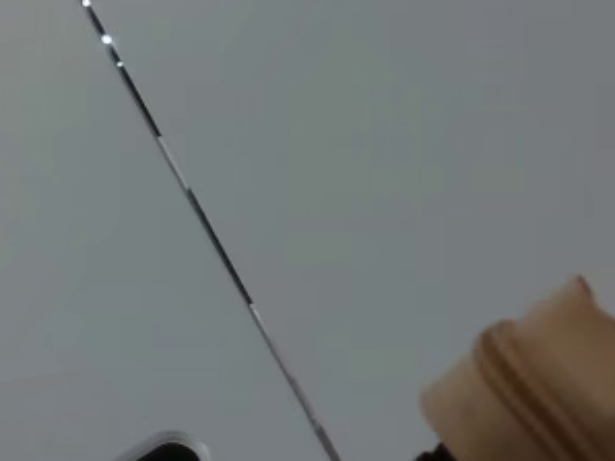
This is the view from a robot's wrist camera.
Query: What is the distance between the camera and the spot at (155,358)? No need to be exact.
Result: 0.69m
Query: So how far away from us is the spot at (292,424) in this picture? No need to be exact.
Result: 0.70m
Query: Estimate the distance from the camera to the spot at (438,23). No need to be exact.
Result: 0.70m
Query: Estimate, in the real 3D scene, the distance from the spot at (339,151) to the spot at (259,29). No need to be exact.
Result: 0.08m
